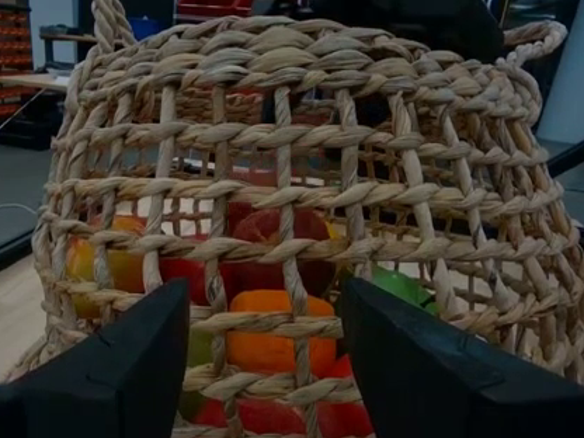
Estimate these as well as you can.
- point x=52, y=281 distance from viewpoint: 17.7cm
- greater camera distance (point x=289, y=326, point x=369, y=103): point x=369, y=103
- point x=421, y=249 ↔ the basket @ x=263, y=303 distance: 5.4cm
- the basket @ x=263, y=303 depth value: 15.0cm
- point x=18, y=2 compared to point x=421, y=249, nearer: point x=421, y=249
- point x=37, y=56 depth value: 456.7cm
